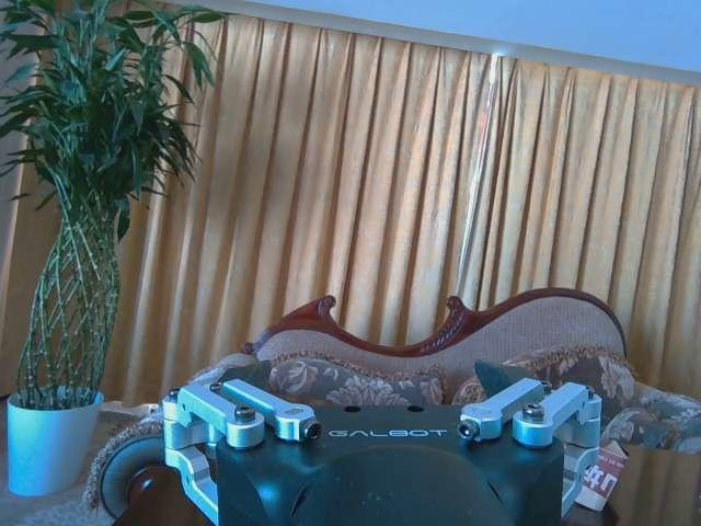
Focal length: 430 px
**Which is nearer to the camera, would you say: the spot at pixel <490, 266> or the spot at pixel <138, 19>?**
the spot at pixel <138, 19>

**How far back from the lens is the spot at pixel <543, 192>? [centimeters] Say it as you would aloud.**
two hundred fifty-one centimetres

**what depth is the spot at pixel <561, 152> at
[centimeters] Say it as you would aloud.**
two hundred fifty-one centimetres

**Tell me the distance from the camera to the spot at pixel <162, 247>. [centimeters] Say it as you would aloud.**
two hundred forty-three centimetres

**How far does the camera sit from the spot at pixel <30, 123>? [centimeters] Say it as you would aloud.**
one hundred seventy-six centimetres

